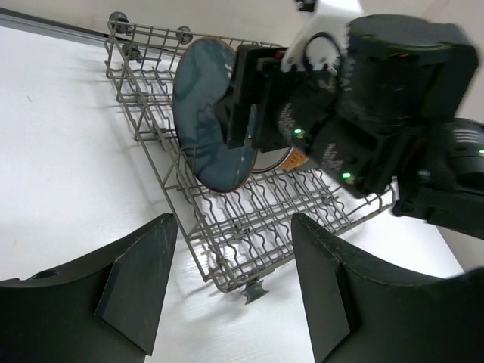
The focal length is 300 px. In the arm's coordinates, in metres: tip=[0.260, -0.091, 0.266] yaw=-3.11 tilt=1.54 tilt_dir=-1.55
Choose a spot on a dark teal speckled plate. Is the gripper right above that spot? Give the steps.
Dark teal speckled plate: pixel (222, 168)
Spot straight below the gripper: (137, 323)
Gap right in the picture: about 0.063 m
Gap up in the picture: about 0.196 m
Picture right, in the arm's axes = (cos(yaw), sin(yaw)) = (cos(-3.11), sin(-3.11)) = (-1.000, -0.032)
Picture up, in the arm's axes = (-sin(yaw), cos(yaw)) = (0.032, -1.000)
Move = gap right * picture right + gap up * picture up = 0.063 * (-1.000, -0.032) + 0.196 * (0.032, -1.000) = (-0.057, -0.198) m
New position = tip + move = (0.260, -0.091) + (-0.057, -0.198) = (0.203, -0.289) m
Distance to move = sqrt((-0.057)^2 + (-0.198)^2) = 0.206 m
Lined up (within 0.02 m)? 0.206 >= 0.02, so no
